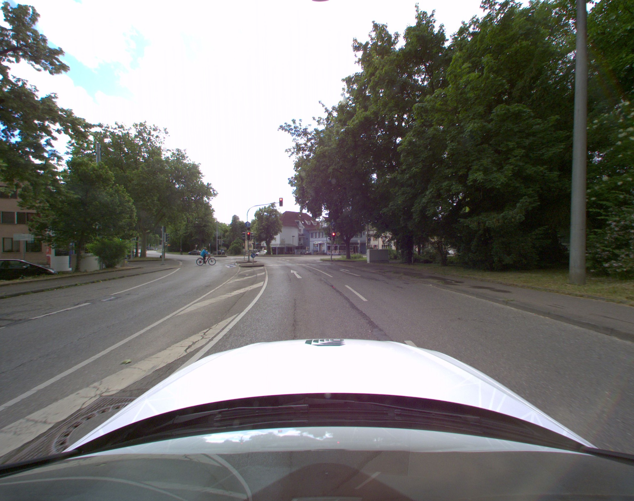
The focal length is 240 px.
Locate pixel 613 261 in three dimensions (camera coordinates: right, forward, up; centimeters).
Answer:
(873, 708, -35)

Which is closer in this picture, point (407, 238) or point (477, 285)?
point (477, 285)

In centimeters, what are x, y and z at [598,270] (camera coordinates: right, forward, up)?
(928, 794, -72)

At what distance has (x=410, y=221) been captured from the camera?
1295 centimetres

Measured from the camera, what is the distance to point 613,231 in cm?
753

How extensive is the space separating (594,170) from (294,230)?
68.9 m

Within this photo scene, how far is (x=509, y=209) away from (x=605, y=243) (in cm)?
279

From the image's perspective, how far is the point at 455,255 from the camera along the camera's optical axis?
13536 millimetres

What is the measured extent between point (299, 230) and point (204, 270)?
6045 centimetres

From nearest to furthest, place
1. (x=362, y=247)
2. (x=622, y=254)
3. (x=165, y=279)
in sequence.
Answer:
(x=622, y=254), (x=165, y=279), (x=362, y=247)

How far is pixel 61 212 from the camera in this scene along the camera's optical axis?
47.8ft

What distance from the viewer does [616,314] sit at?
4606 mm

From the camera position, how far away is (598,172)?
930 centimetres

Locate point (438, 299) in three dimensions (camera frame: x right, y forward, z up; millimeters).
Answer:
(3300, 6710, -1404)

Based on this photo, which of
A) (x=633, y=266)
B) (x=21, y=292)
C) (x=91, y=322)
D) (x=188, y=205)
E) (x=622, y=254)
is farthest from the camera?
(x=188, y=205)

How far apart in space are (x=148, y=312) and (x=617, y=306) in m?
11.0

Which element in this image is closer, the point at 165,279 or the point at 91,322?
the point at 91,322

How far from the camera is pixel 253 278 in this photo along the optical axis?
12515mm

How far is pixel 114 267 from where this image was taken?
16916 mm

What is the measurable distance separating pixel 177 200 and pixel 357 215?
83.8 feet

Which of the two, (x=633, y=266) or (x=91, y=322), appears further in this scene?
(x=633, y=266)

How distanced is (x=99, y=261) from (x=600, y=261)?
26.7m

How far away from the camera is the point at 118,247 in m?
17.4
